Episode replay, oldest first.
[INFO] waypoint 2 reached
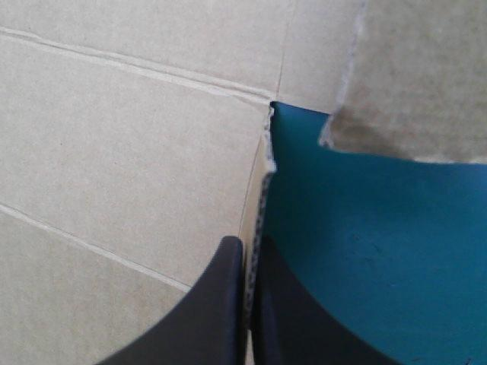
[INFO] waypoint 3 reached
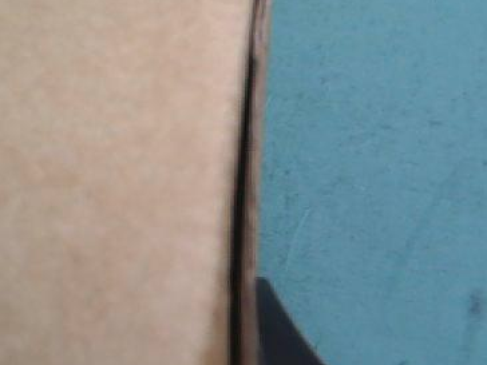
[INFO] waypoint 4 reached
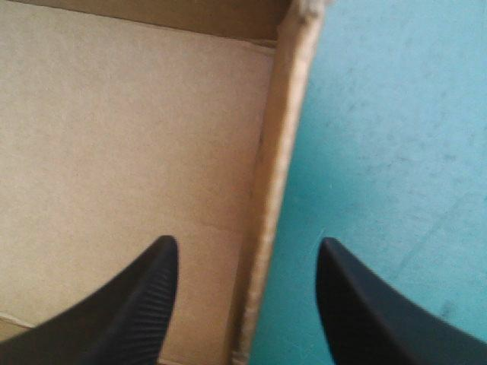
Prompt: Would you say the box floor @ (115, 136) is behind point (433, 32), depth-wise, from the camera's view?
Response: Yes.

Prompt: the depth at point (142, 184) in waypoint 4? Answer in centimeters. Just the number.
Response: 19.7

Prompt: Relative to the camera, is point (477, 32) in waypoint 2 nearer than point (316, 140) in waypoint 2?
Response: Yes.

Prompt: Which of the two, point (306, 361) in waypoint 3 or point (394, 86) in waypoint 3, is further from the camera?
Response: point (394, 86) in waypoint 3

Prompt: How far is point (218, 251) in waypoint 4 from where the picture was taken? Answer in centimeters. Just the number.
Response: 19.8

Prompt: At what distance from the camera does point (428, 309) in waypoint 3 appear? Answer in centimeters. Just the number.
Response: 25.8

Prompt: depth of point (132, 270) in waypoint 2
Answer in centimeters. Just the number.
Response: 20.6

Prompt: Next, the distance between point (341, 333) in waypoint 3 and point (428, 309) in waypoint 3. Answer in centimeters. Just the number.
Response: 3.4

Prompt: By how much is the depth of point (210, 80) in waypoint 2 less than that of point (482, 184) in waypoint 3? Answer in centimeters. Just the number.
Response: 11.0

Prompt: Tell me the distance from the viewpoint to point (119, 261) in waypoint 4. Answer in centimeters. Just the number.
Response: 20.5

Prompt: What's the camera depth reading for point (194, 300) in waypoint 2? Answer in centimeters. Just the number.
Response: 8.2

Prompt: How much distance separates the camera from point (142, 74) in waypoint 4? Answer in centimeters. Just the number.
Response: 18.8

